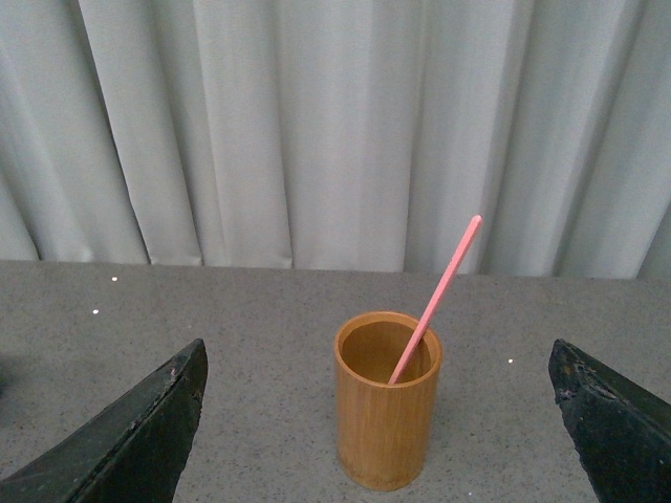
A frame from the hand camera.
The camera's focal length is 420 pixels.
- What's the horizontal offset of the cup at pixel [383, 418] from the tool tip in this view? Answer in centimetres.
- I need to move sideways to line up with the cup at pixel [383, 418], and the move is 2.6 centimeters right.
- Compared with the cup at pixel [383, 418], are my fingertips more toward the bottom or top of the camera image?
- The fingertips are closer to the top edge than the cup at pixel [383, 418].
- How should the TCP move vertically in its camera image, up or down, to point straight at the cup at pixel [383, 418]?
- The gripper, to aim squarely at the cup at pixel [383, 418], must move in the image down.
